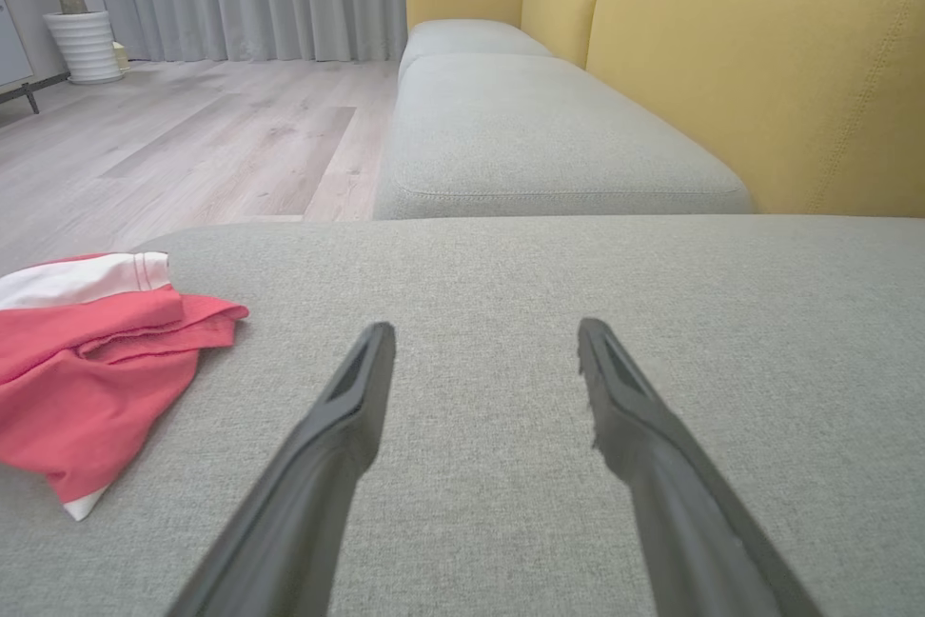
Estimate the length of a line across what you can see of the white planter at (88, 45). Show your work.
Physical size ≈ 27.7 cm
Opposite edges: (61, 52), (111, 40)
Apparent size = √((111 - 61)² + (52 - 40)²) = 51 px
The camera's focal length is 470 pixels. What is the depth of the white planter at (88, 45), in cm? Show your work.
Depth = focal length × physical size / apparent size = 470 × 27.7 / 51 = 255.3 cm
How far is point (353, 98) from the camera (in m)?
2.447
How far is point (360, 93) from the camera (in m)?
2.527
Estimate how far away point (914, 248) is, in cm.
43.8
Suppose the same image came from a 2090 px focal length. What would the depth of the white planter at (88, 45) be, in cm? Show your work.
Depth = focal length × physical size / apparent size = 2090 × 27.7 / 51 = 1135.2 cm
